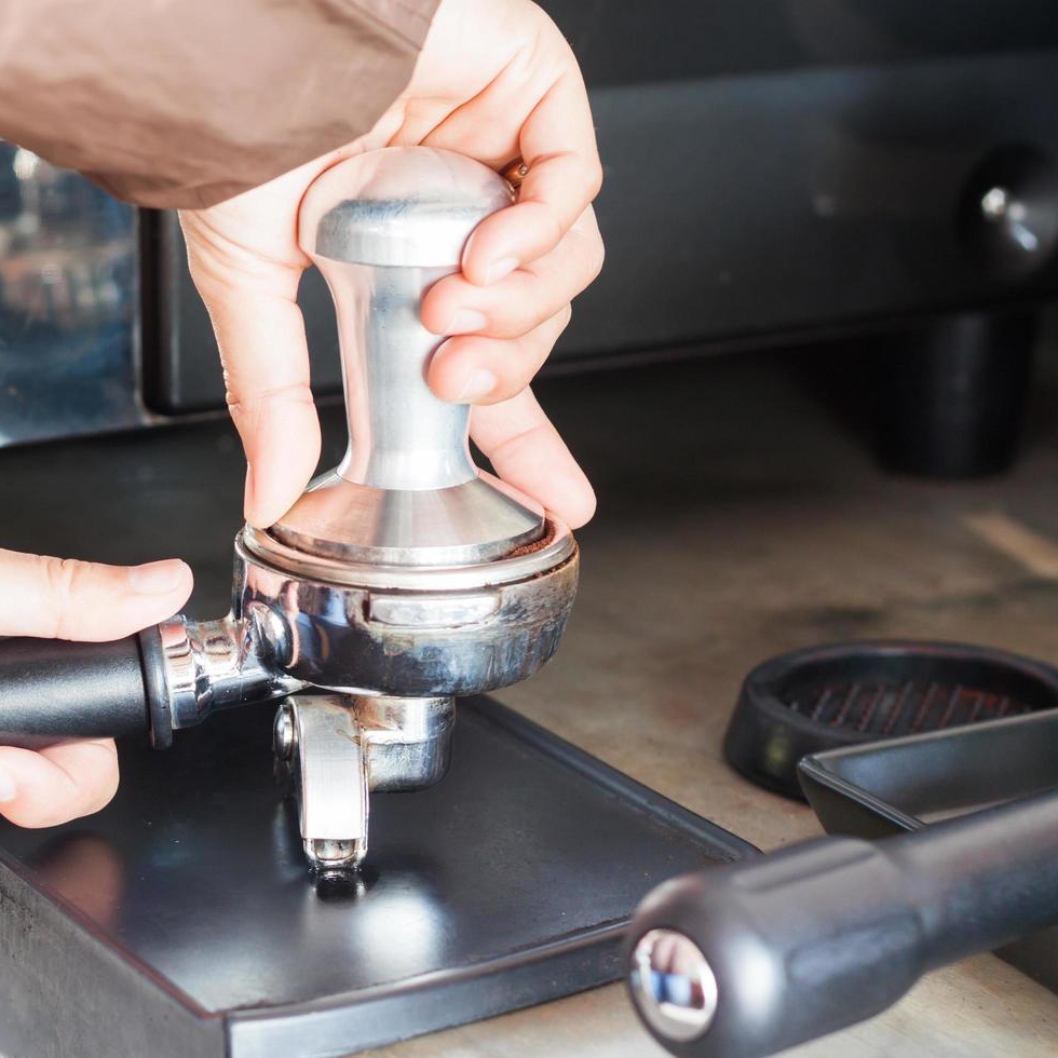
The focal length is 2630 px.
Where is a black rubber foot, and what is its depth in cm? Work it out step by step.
Location: (957, 395)
Edges: (904, 473), (1015, 313)
Size in pixels = sqrt((1015 - 904)^2 + (473 - 313)^2) = 195 px
Physical size: about 4.8 cm
Depth = focal length * physical size / size in pixels = 2630 * 4.8 / 195 = 64.7 cm
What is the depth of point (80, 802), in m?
0.423
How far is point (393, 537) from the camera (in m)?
0.392
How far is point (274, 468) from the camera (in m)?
0.411
